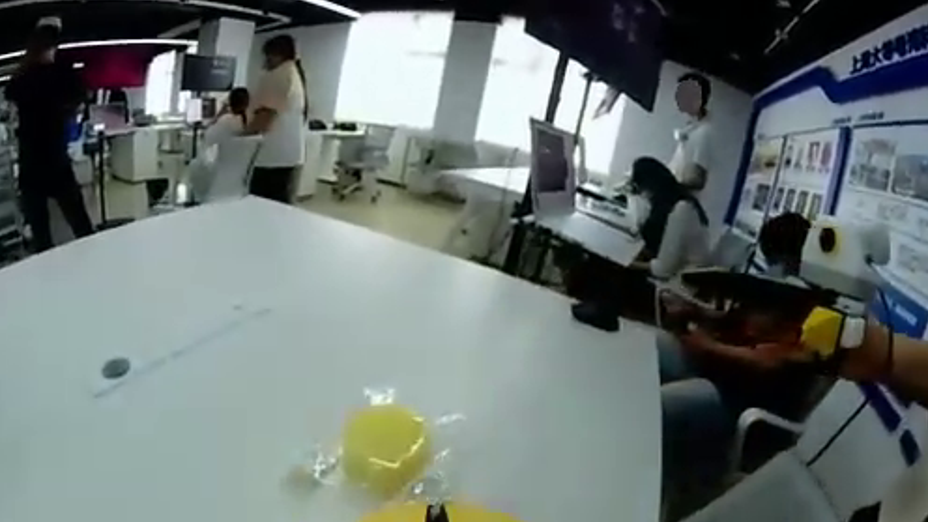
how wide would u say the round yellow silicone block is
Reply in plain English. The real-world width of the round yellow silicone block is close to 79 mm.
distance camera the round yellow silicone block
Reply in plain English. In this image, the depth of the round yellow silicone block is roughly 329 mm.
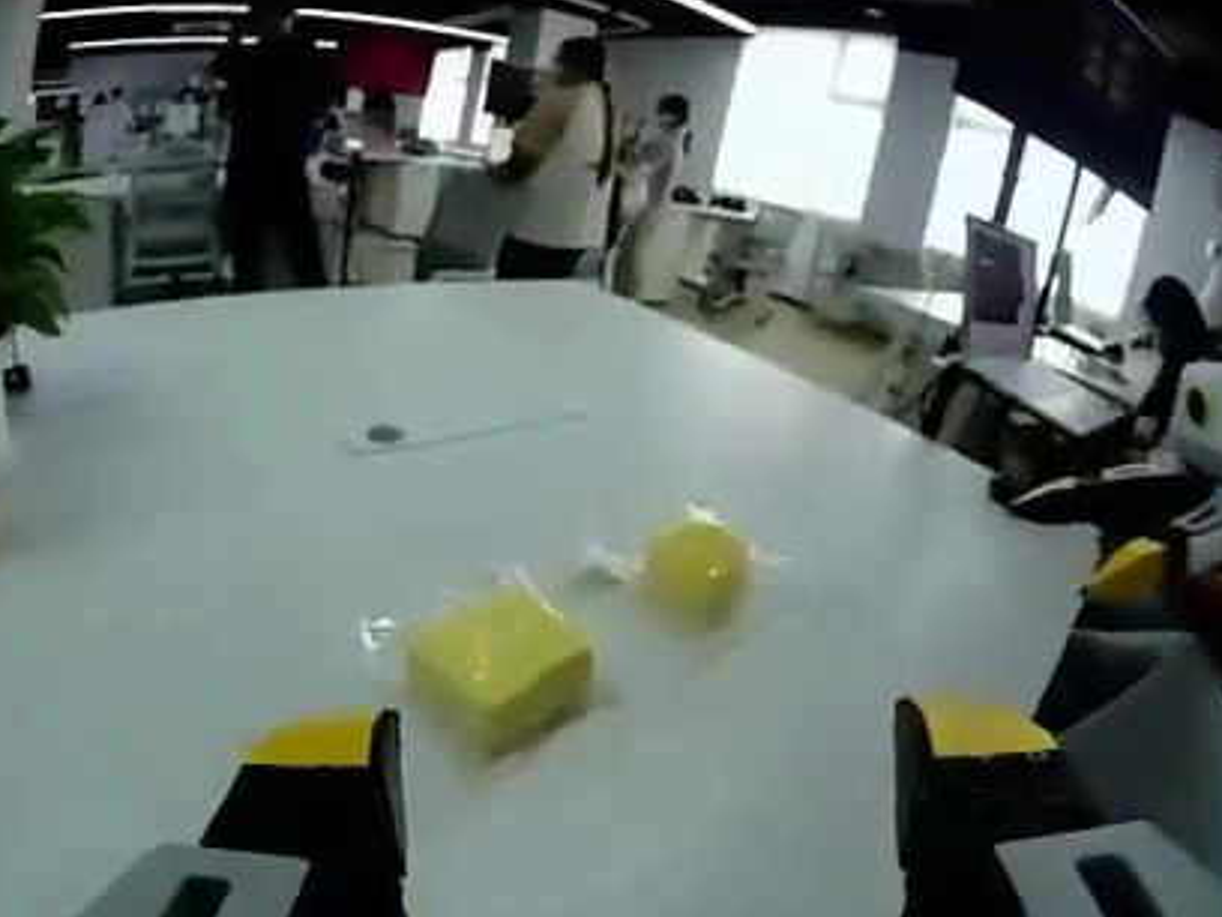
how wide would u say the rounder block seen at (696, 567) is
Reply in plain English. The real-world width of the rounder block seen at (696, 567) is close to 76 mm.
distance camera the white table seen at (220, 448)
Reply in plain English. In this image, the depth of the white table is roughly 515 mm.
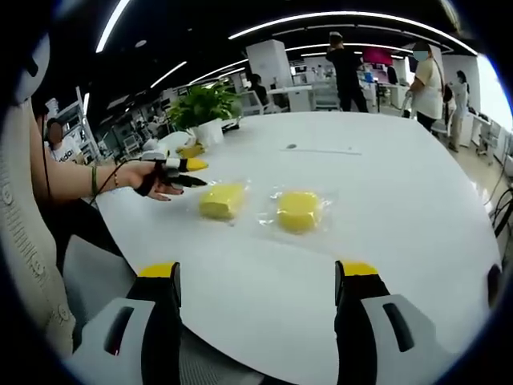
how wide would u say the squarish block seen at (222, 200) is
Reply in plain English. The real-world width of the squarish block seen at (222, 200) is close to 101 mm.
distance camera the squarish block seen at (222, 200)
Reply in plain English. In this image, the depth of the squarish block seen at (222, 200) is roughly 361 mm.
